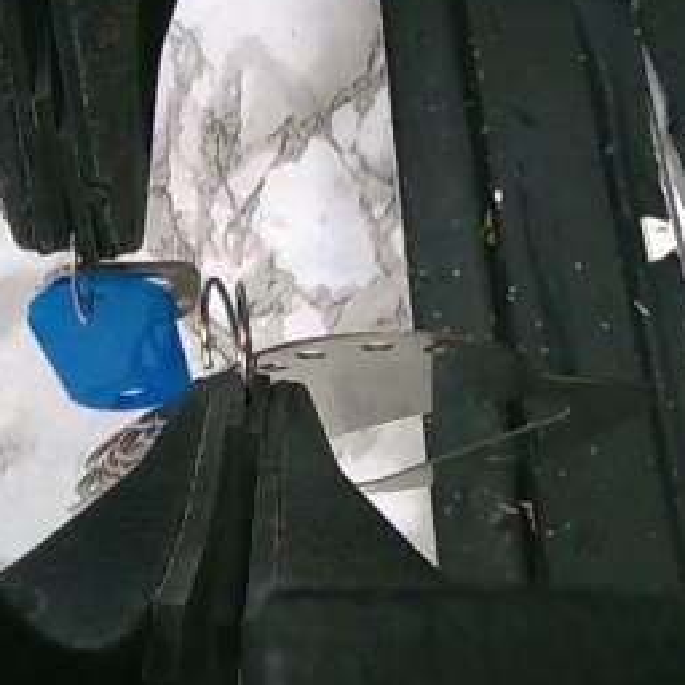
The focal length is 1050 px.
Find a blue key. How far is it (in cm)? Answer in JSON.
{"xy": [111, 335], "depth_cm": 15.2}
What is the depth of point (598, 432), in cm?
33.4
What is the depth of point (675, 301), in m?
0.345
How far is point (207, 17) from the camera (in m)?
0.401
